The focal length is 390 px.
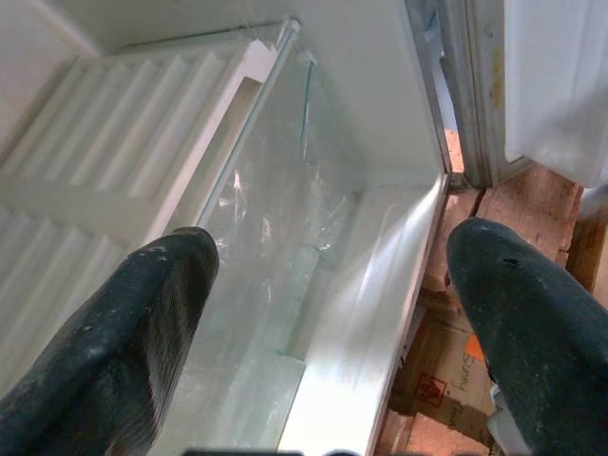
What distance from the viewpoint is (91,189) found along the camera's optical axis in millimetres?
261

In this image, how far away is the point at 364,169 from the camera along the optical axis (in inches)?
17.34

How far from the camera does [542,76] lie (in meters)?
0.27

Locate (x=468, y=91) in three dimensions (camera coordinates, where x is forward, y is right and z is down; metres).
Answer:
(0.321, 0.135, -0.112)

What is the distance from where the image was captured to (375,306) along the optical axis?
0.39 metres

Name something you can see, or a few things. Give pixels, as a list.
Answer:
- clear glass-fronted crisper drawer (284,247)

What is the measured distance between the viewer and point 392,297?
39.0 centimetres

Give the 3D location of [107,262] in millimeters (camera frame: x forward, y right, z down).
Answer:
(218, -111, 20)

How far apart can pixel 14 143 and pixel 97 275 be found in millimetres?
237

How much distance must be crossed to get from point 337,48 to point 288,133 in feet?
0.25

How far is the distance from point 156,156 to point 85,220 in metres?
0.06

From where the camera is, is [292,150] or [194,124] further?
[292,150]

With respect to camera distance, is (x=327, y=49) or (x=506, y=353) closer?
(x=506, y=353)

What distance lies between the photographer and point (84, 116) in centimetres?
31.7

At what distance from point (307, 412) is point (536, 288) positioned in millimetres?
353

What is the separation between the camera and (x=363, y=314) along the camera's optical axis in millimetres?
393

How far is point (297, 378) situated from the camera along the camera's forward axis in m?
0.39

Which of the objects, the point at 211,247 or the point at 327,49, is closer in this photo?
the point at 211,247
